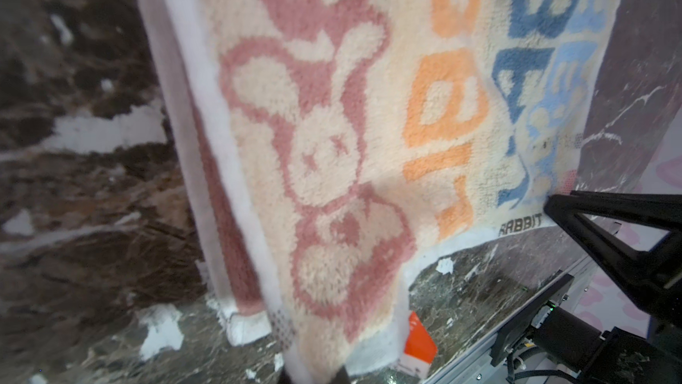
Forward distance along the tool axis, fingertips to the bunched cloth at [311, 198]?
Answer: 2.1 centimetres
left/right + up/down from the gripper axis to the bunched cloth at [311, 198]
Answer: right by 0.1 centimetres, up by 4.9 centimetres
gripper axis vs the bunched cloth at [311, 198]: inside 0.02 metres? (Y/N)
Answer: N
